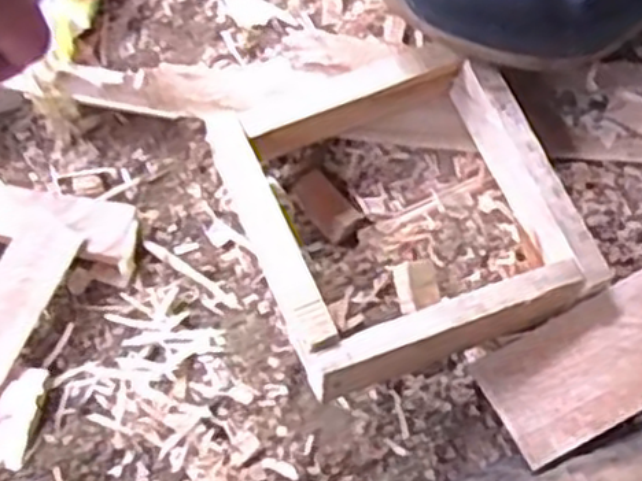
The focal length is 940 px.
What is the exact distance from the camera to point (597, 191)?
49.7cm

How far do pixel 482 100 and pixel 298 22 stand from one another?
12.4cm

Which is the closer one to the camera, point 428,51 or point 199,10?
point 428,51

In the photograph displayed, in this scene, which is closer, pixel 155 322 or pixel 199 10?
pixel 155 322

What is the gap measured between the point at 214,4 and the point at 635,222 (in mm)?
270

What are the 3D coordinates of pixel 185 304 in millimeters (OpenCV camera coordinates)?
(-70, 33, 492)

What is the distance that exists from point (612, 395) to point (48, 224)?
0.294 metres

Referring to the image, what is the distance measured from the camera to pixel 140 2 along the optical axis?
552 millimetres

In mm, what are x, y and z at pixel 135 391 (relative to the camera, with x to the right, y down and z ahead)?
(-93, 75, 476)

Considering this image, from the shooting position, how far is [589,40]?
1.595ft

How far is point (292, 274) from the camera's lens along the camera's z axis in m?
0.432

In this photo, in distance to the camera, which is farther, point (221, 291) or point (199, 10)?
point (199, 10)

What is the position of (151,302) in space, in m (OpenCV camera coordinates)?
(-0.088, 0.032, 0.495)

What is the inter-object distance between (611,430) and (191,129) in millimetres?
275

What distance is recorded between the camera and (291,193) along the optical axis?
1.675 feet

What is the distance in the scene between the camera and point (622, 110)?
0.503m

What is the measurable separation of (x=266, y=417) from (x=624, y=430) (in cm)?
17.1

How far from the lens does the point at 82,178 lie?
515 millimetres

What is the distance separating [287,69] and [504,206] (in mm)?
141

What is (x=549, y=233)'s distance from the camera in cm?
46.4

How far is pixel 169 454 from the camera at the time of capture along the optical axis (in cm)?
45.9
